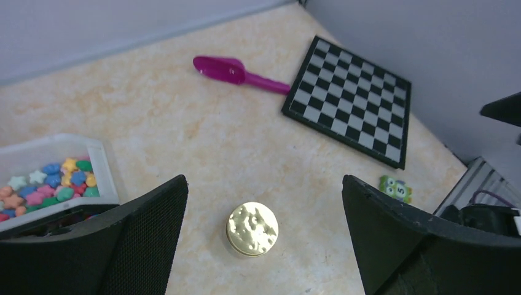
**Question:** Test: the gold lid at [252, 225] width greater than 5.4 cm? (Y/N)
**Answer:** Y.

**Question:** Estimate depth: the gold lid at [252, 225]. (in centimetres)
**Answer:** 41.7

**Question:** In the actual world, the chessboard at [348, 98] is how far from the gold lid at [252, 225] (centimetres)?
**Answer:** 42.7

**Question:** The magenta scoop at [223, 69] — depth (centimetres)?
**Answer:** 59.5

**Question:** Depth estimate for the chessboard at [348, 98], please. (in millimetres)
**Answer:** 676

